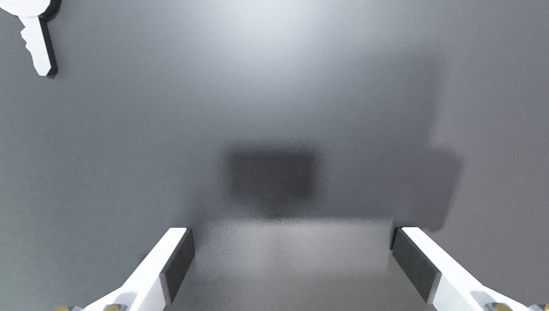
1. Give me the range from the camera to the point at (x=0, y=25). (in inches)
2.9 inches
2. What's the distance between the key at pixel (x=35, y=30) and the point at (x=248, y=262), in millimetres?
127 millimetres
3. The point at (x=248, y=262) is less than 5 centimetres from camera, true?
nope
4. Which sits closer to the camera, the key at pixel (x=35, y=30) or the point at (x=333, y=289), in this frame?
the key at pixel (x=35, y=30)
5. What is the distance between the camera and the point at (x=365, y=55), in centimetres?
7.8 centimetres
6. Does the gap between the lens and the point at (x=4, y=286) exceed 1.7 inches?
yep
